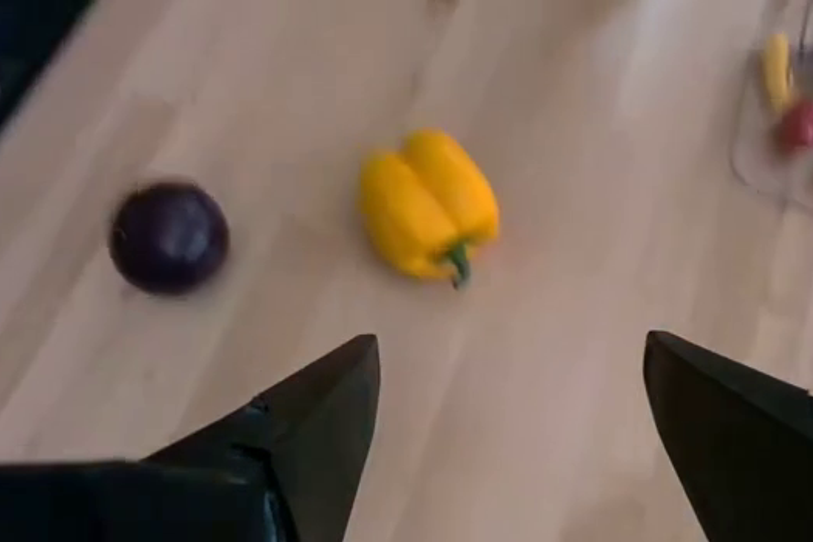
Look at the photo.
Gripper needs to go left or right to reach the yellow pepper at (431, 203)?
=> left
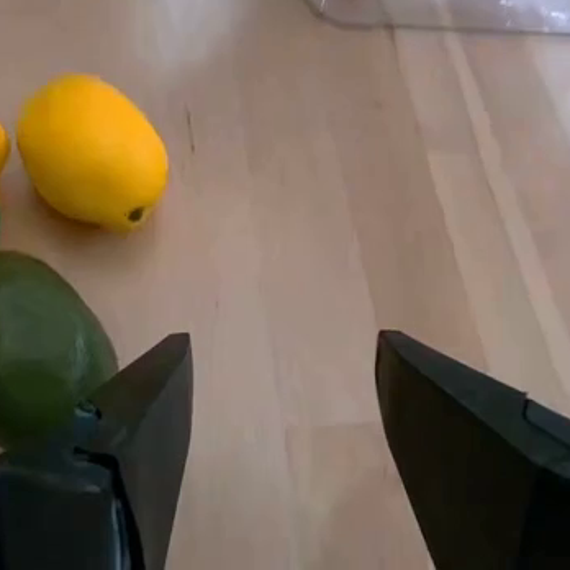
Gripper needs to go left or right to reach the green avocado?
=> left
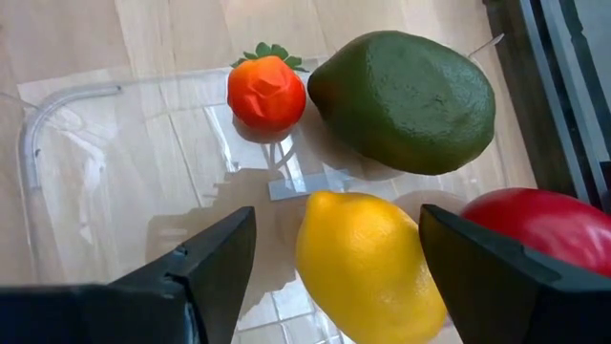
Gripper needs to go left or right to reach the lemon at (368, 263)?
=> right
